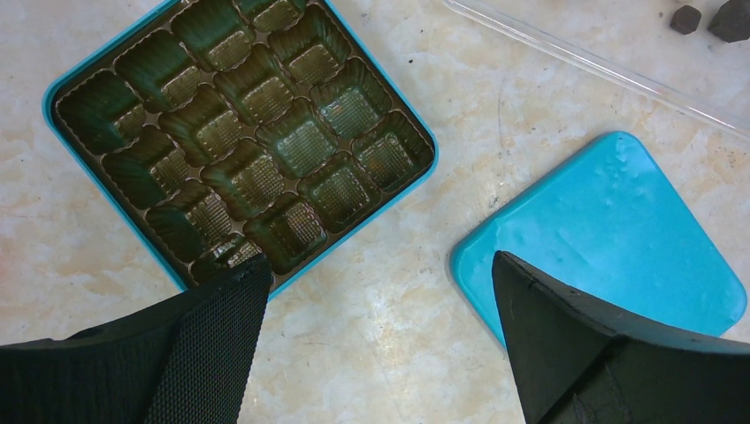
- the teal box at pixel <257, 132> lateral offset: left 9 cm
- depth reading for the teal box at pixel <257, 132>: 28 cm
